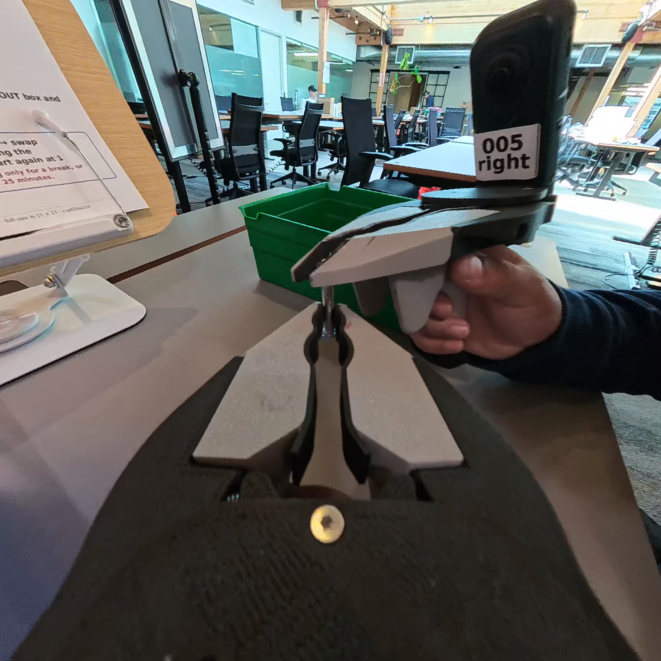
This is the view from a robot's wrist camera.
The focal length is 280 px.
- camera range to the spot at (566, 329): 21.2 cm
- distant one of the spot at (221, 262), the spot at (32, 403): the spot at (221, 262)
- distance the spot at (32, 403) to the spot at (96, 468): 9.9 cm
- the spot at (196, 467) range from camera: 6.3 cm
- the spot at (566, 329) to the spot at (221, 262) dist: 44.3 cm
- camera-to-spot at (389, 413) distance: 7.5 cm
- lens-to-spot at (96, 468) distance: 19.4 cm
